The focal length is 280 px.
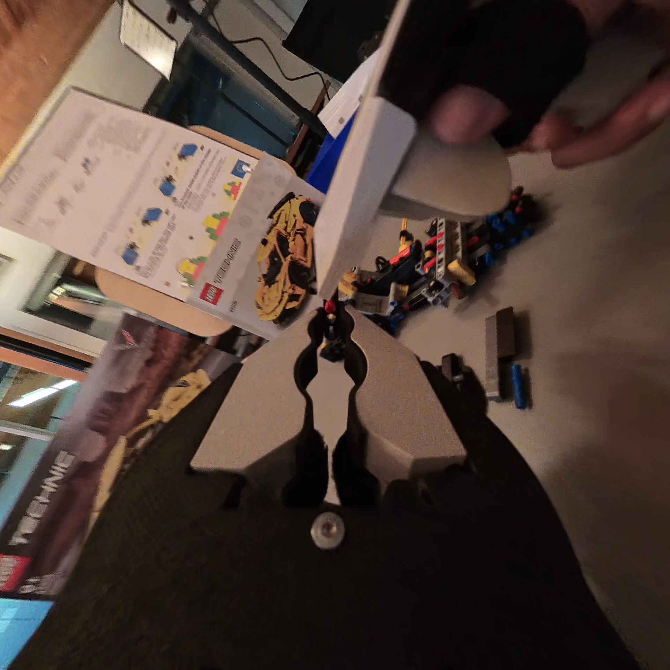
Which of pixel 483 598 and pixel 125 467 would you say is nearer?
pixel 483 598

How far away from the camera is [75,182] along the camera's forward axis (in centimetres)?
47.8

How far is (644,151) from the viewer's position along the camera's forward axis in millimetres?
151

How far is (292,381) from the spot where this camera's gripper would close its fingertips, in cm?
7.3

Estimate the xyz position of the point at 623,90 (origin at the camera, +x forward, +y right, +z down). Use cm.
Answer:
(10.6, 10.9, -9.2)

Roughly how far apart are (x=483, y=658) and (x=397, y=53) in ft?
0.40

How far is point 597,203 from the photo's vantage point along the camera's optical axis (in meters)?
0.16

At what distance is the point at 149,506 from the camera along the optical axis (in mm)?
56

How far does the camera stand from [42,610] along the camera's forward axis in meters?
2.76

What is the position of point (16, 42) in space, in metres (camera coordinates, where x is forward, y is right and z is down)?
(2.730, -3.089, -2.838)

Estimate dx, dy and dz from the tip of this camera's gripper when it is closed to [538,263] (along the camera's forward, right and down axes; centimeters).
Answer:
(2.2, 12.7, -3.0)

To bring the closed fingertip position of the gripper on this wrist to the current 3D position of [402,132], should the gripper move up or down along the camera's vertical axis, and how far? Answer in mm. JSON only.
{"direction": "up", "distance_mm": 44}

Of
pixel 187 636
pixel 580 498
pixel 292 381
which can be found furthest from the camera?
pixel 580 498

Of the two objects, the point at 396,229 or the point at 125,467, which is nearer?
the point at 396,229

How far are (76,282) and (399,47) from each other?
4.54 metres

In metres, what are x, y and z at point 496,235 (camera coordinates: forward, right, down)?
(0.193, 0.111, -0.068)

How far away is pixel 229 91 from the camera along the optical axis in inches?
154.83

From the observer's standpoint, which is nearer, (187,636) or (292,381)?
(187,636)

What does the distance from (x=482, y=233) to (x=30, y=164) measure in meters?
0.72

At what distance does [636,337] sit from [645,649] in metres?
0.11

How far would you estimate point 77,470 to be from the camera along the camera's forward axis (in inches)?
15.37

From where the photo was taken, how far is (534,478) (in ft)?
0.20

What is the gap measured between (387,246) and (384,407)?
0.32 m

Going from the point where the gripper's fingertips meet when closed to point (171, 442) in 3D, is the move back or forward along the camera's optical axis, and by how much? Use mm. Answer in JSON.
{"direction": "back", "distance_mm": 84}

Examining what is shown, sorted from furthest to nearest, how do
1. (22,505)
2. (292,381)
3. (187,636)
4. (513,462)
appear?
(22,505)
(292,381)
(513,462)
(187,636)

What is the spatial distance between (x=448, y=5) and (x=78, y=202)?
62.7 centimetres

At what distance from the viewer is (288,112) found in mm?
3957
